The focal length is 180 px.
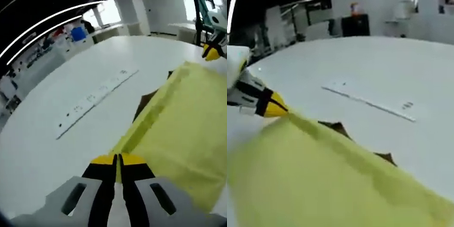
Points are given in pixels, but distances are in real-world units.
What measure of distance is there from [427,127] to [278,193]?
234 mm

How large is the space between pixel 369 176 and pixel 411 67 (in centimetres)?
38.5

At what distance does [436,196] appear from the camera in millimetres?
151

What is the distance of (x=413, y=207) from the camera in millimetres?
151

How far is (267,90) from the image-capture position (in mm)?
351

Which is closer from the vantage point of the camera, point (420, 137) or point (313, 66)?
point (420, 137)

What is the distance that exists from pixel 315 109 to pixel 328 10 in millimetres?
3431

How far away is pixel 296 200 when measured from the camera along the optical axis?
7.74 inches

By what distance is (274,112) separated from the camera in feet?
1.106

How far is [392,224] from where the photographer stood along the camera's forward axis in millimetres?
144

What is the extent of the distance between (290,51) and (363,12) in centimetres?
173.8

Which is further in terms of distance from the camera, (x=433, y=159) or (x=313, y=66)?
(x=313, y=66)

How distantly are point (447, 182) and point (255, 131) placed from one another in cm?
39.7

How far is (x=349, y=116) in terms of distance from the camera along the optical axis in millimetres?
330

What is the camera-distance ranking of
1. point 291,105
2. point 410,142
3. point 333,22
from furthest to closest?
point 333,22, point 291,105, point 410,142

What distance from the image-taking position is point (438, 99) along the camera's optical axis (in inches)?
12.33

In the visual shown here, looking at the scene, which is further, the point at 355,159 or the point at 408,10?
the point at 408,10

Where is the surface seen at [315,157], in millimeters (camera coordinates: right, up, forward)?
(-37, -60, 255)

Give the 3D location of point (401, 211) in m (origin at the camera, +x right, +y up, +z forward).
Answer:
(0.056, -0.096, 0.152)

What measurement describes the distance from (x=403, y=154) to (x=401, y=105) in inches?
5.00

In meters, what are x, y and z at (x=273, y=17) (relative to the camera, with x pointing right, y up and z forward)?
(-2.266, 2.983, 4.842)

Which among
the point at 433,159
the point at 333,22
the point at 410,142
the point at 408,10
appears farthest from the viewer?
the point at 333,22

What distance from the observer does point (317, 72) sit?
62.9cm
